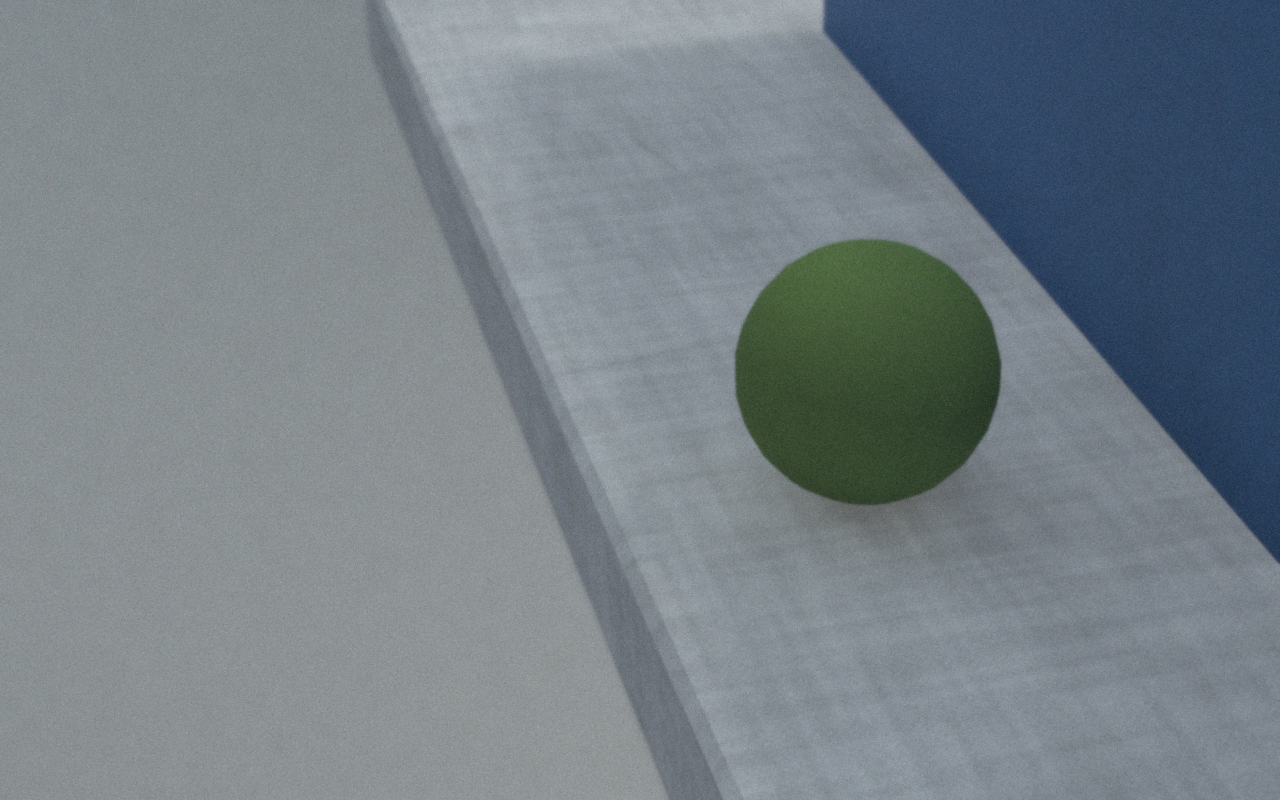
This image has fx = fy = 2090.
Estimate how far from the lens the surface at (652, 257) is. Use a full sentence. The estimated depth of the surface at (652, 257) from the camera is 16.8 inches.
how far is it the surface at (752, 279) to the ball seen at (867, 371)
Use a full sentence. The distance from the surface at (752, 279) to the ball seen at (867, 371) is 4.1 inches.
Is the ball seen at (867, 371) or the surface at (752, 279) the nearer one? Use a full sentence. Weighing the ball seen at (867, 371) against the surface at (752, 279) for camera distance, the nearer is the ball seen at (867, 371).
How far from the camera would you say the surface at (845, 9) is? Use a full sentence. Seen from the camera, the surface at (845, 9) lies at a depth of 20.5 inches.
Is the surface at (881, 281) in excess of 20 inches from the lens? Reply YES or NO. NO
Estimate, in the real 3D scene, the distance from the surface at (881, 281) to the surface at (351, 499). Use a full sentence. The real-world distance between the surface at (881, 281) and the surface at (351, 499) is approximately 73.2 inches.
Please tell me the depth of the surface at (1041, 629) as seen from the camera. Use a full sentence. The photo places the surface at (1041, 629) at a depth of 12.2 inches.
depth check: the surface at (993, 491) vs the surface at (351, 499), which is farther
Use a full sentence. Between the surface at (351, 499) and the surface at (993, 491), the one that lies farther from the camera is the surface at (351, 499).
